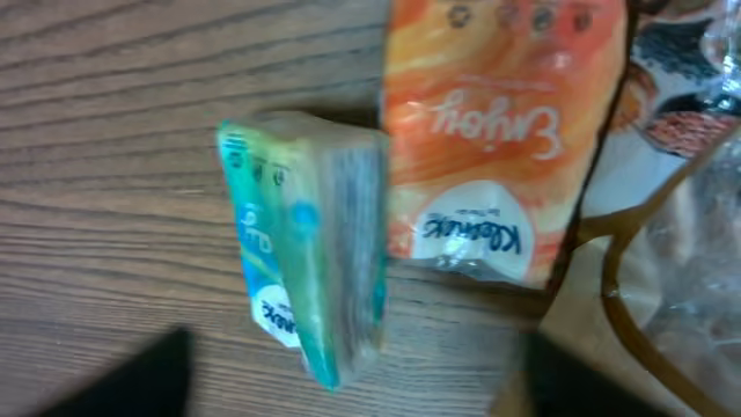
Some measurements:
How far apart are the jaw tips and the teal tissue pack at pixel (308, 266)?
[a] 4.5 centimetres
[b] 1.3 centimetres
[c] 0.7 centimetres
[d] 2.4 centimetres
d
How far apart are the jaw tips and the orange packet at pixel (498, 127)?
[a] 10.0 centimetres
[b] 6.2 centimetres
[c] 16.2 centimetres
b
